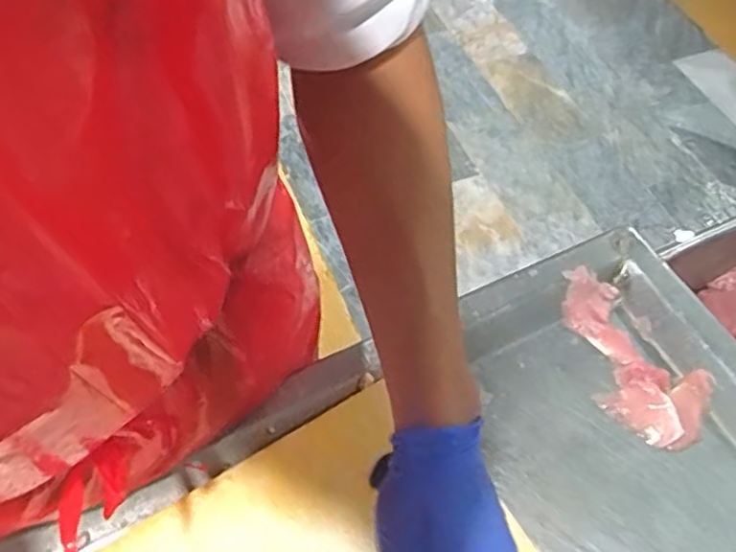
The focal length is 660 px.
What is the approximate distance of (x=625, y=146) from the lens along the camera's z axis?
2.013 metres

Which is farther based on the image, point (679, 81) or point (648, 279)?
point (679, 81)

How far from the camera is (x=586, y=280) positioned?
58.2 centimetres

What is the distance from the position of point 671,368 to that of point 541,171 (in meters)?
1.459

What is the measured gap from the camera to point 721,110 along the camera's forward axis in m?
2.205

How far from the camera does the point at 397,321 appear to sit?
361 millimetres

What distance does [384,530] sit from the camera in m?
0.349

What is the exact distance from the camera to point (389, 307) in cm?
36.2

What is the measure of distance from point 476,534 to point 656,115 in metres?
2.037

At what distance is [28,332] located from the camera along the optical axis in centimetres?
20.7

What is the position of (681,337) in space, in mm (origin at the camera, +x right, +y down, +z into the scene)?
(267, 53, 563)

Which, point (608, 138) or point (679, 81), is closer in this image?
point (608, 138)

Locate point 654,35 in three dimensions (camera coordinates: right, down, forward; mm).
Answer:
(998, -837, 2310)

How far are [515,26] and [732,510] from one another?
2.158 metres

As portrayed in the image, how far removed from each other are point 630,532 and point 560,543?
0.179ft

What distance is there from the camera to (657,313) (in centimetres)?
57.6

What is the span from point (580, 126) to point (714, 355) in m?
1.600

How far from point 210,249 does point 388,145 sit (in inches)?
4.46

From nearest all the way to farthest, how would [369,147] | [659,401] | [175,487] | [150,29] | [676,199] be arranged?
1. [150,29]
2. [369,147]
3. [175,487]
4. [659,401]
5. [676,199]

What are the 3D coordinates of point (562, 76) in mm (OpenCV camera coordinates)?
(628, -647, 2144)

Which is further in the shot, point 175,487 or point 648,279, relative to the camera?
point 648,279

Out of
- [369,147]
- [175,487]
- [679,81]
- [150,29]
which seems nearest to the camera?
[150,29]

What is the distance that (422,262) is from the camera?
13.97 inches
